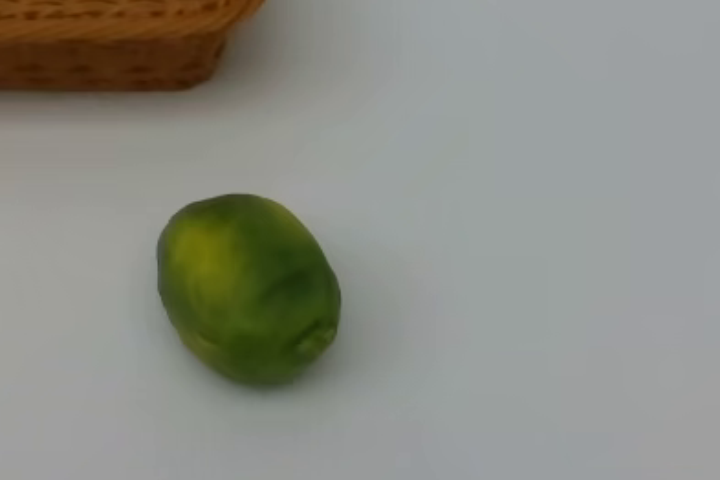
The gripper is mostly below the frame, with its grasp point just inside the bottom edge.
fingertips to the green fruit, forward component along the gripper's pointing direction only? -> 248 millimetres.
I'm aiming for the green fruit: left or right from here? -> Left.
